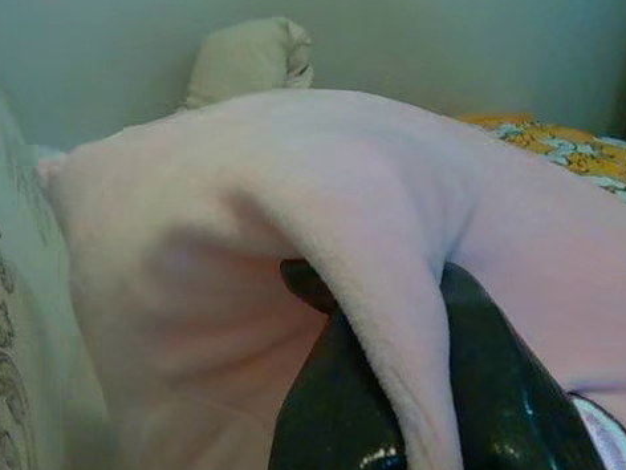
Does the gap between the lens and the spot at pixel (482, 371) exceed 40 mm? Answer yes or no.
yes

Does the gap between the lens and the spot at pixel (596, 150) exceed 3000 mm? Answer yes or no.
no

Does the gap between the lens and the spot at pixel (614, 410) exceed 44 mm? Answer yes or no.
yes

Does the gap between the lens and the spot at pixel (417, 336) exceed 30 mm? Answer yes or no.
yes

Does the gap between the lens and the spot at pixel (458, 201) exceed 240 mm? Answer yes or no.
no

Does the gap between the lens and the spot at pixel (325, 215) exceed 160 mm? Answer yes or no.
no

